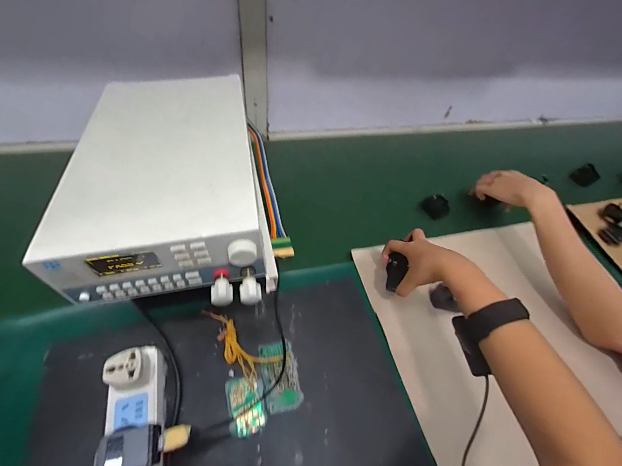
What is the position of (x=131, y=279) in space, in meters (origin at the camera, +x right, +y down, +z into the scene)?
(-0.191, 0.050, 0.319)

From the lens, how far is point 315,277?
0.50 m

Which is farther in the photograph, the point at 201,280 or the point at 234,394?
the point at 234,394

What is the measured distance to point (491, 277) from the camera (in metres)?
0.60

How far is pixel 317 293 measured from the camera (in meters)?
0.48

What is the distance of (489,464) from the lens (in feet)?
1.17

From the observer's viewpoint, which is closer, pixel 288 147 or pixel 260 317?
pixel 260 317

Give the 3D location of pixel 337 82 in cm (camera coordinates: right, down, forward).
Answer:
(6.6, -37.6, 74.5)

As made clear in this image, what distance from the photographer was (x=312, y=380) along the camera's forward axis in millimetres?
404

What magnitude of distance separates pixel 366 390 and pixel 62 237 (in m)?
0.40

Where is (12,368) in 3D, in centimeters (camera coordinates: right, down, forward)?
(-37.5, 17.0, 37.5)

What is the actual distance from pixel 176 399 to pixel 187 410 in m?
0.02

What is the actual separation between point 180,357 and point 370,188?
0.59 m

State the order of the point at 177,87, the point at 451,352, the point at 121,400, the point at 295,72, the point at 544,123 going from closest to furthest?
the point at 121,400, the point at 451,352, the point at 177,87, the point at 295,72, the point at 544,123

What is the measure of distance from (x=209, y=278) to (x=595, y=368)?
23.68 inches

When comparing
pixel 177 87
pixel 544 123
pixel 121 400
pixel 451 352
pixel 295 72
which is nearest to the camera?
pixel 121 400

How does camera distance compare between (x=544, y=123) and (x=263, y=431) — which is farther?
(x=544, y=123)

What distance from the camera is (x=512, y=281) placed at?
1.900ft

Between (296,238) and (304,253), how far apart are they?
0.158 feet

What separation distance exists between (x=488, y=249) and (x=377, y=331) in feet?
1.04

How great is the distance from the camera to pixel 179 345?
0.41 metres

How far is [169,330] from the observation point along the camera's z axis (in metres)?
0.42

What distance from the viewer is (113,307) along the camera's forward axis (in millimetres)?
423
